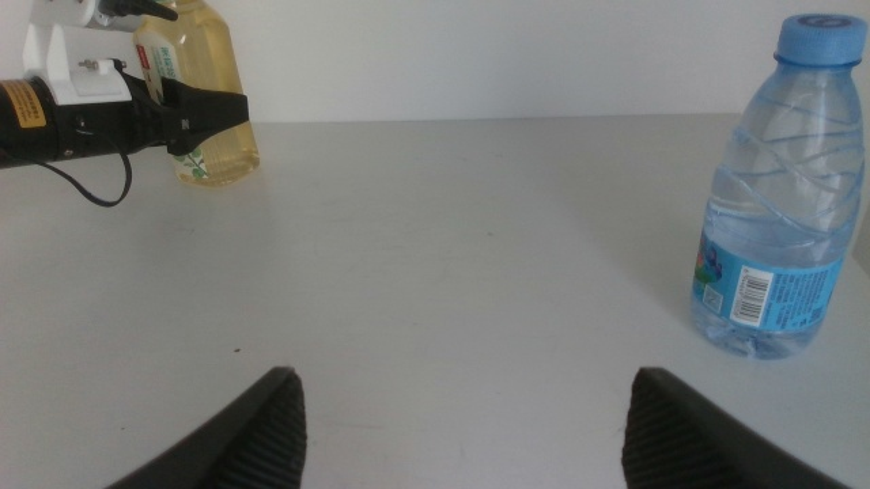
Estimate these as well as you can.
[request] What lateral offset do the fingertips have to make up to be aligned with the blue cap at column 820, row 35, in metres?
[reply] 0.147 m to the right, approximately.
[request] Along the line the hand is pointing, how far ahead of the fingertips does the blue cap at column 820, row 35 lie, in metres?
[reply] About 0.160 m.
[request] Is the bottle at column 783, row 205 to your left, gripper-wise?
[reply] nope
